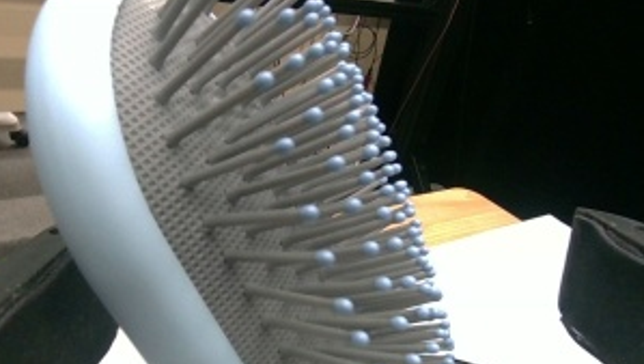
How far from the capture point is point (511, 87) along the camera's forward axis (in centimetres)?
139.0

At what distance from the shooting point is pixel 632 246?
0.081 m

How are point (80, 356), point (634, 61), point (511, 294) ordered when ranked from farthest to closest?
1. point (634, 61)
2. point (511, 294)
3. point (80, 356)

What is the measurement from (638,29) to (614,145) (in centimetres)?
25.9

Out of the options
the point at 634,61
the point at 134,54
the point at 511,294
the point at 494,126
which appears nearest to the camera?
the point at 134,54

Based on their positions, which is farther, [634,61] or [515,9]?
[515,9]

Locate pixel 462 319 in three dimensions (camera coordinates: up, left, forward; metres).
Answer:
(-0.097, -0.097, 0.329)

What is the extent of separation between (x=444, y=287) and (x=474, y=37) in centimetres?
110.7

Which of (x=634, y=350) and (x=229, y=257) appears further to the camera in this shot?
(x=634, y=350)

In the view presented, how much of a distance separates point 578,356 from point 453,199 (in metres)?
0.232

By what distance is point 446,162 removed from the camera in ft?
4.964

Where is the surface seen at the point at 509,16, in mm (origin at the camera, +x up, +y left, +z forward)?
(451, -508, 1325)

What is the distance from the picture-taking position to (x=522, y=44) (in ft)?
4.441

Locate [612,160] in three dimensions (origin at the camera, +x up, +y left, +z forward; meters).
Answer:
(0.050, -0.691, 1.159)

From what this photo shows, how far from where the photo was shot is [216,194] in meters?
0.053

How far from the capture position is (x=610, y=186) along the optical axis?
116.7 cm

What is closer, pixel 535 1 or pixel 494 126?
pixel 535 1

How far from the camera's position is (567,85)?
1.243 meters

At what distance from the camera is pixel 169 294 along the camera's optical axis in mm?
49

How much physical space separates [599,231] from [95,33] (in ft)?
0.279

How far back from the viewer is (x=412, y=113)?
4.459 ft

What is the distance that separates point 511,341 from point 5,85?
3.963 ft

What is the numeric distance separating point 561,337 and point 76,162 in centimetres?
36.4
